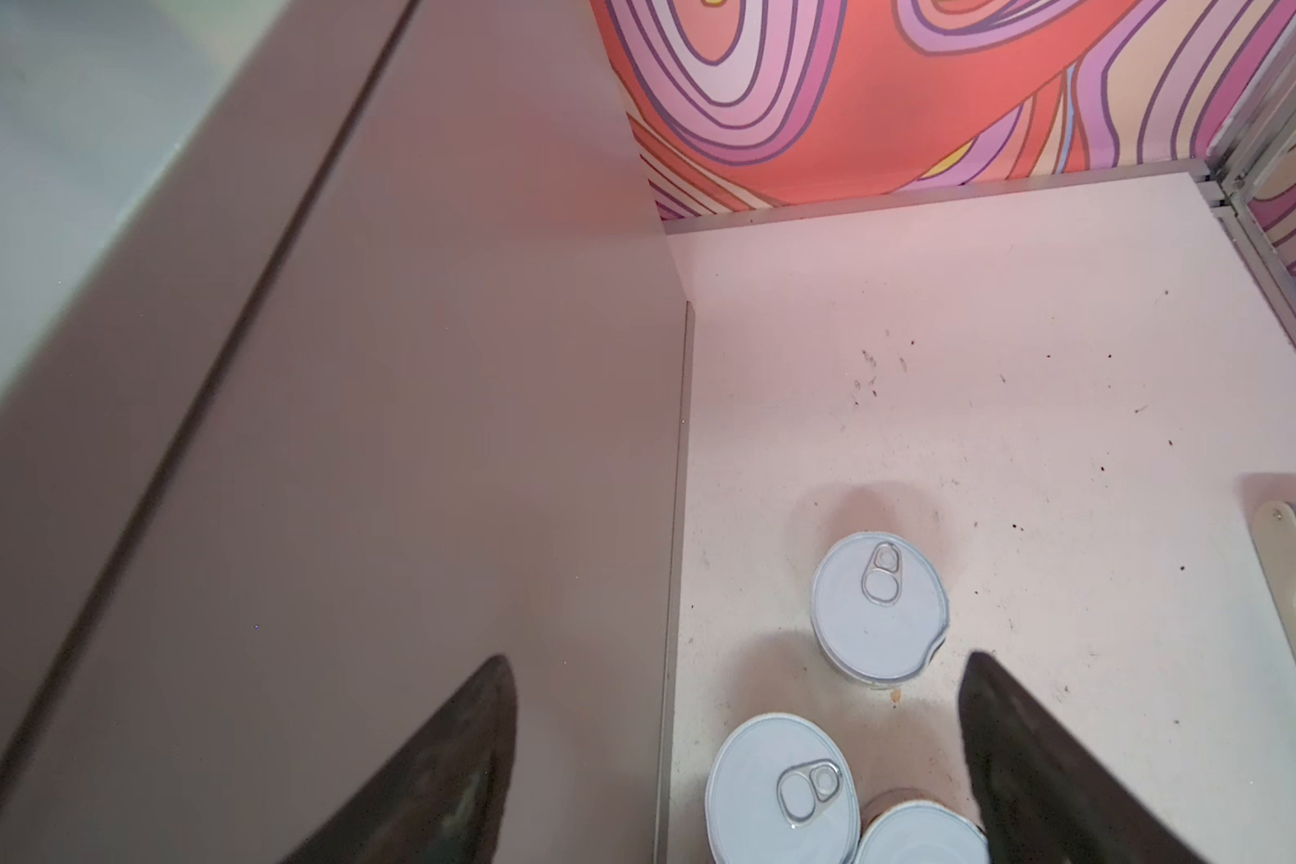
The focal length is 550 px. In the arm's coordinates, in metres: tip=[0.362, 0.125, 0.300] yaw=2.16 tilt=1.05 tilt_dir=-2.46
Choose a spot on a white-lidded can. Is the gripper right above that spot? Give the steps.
White-lidded can: at (779, 787)
Spot straight below the gripper: (796, 728)
Offset right in the image ≈ -0.010 m
Offset up in the image ≈ -0.024 m
Image right, in the arm's axes = (cos(yaw), sin(yaw)) = (cos(2.16), sin(2.16)) = (-0.556, 0.831)
Image up, in the arm's axes = (-sin(yaw), cos(yaw)) = (-0.831, -0.556)
Move = offset right · image right + offset up · image up = -0.010 · (-0.556, 0.831) + (-0.024) · (-0.831, -0.556) = (0.026, 0.005) m
Goal = tip + move = (0.362, 0.125) + (0.026, 0.005) = (0.388, 0.130) m
Length of the move = √(0.026² + 0.005²) = 0.026 m
Lined up (within 0.02 m)? 0.026 ≥ 0.02, so no
